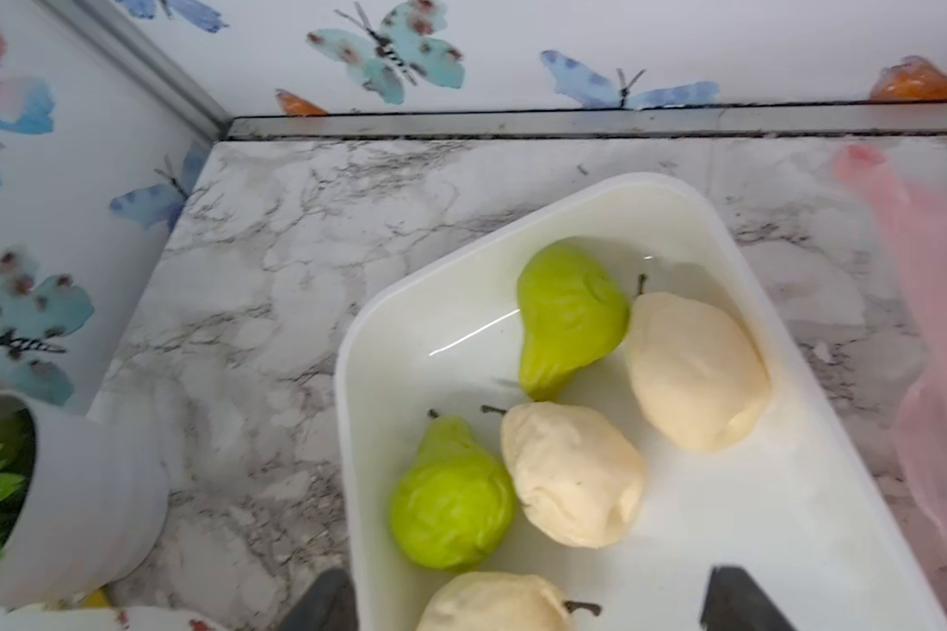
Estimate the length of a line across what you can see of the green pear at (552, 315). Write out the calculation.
Physical size ≈ 6.5 cm
Edge pixels: (520, 274), (590, 362)
Apparent size = sqrt((590 - 520)^2 + (362 - 274)^2) = 112 px
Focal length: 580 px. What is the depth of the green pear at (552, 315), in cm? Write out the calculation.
Distance from the camera = focal length * physical size / apparent size = 580 * 6.5 / 112 = 33.7 cm
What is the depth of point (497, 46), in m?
0.459
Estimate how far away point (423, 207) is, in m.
0.488
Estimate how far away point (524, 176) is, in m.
0.465
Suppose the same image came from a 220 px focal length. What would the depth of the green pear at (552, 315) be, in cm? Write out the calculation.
Distance from the camera = focal length * physical size / apparent size = 220 * 6.5 / 112 = 12.8 cm
